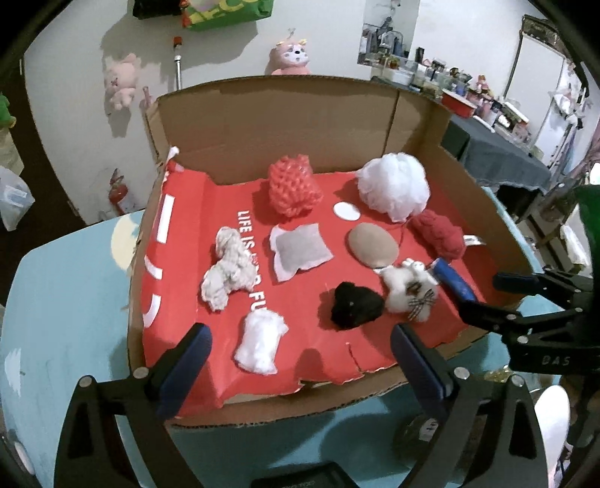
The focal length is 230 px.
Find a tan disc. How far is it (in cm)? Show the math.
Position in the image: (373, 246)
Edge pixels: (354, 227), (391, 264)
Span in pixels = sqrt((391 - 354)**2 + (264 - 227)**2) = 52 px
Physical span ~ 5.3 cm
Distance = focal length * physical span / span in pixels = 230 * 5.3 / 52 = 23.4 cm
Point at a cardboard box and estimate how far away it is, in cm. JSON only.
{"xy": [263, 113], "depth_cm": 21.2}
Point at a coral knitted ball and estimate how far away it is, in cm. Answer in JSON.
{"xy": [294, 190], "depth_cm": 21.0}
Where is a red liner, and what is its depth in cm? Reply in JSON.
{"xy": [180, 233], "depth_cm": 19.3}
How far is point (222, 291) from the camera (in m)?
0.17
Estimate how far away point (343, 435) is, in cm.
13.6
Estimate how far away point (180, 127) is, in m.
0.20
